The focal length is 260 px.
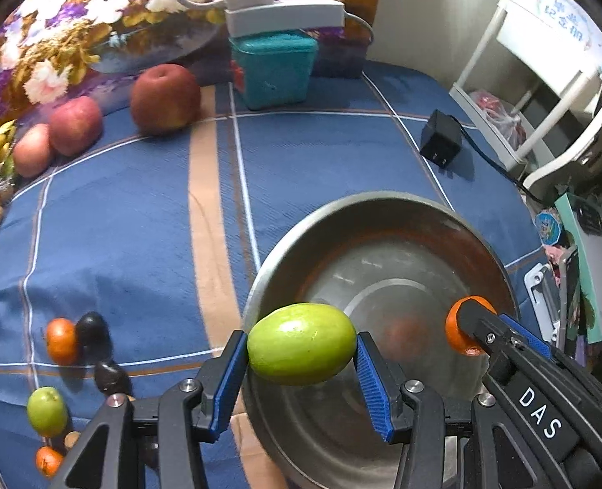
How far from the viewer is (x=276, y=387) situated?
0.464ft

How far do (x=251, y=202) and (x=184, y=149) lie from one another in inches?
3.76

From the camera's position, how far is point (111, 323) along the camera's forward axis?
0.490 feet

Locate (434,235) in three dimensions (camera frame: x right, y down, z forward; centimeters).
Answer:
(11.6, -1.0, 20.2)

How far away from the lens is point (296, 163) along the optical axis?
22.7 cm

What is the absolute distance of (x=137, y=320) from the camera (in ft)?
0.504

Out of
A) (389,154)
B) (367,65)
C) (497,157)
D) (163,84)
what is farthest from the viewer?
(367,65)

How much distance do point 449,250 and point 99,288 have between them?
30.0 cm

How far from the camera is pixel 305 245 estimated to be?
0.169 m

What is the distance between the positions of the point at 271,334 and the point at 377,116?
0.291 m

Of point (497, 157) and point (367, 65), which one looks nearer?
point (497, 157)

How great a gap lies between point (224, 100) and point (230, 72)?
0.180 ft

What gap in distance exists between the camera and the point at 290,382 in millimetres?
101

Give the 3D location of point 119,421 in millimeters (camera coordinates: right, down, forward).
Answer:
(-56, 52, 49)

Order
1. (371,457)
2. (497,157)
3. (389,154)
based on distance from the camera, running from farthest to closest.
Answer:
(497,157)
(389,154)
(371,457)

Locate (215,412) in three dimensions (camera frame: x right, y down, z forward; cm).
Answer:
(-2.7, 5.2, 6.4)

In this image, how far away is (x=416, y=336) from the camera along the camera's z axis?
18.0 cm

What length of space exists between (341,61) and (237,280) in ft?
1.074

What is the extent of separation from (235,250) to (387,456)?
19.8cm

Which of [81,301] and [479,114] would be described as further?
[479,114]

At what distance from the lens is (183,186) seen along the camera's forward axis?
0.201 meters

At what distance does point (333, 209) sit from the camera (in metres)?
0.175
